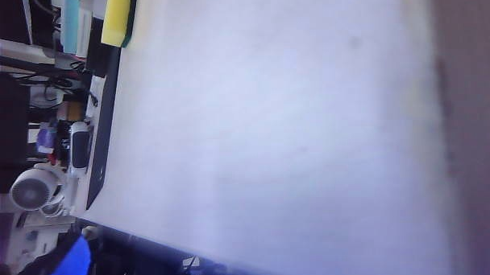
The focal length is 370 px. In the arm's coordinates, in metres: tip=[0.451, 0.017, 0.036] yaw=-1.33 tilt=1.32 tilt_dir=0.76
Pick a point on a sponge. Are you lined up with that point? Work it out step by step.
Sponge: pixel (118, 19)
Where the gripper would land if it went straight down: (233, 235)
Gap right in the image ≈ -0.318 m
Gap up in the image ≈ 0.265 m
Image right, in the arm's axes = (cos(yaw), sin(yaw)) = (cos(-1.33), sin(-1.33)) = (0.238, -0.971)
Image up, in the arm's axes = (-sin(yaw), cos(yaw)) = (0.971, 0.238)
Move = gap right · image right + gap up · image up = -0.318 · (0.238, -0.971) + 0.265 · (0.971, 0.238) = (0.182, 0.372) m
Goal = tip + move = (0.451, 0.017) + (0.182, 0.372) = (0.633, 0.389) m
Length of the move = √(0.182² + 0.372²) = 0.414 m
Lined up (within 0.02 m)? 0.414 ≥ 0.02, so no
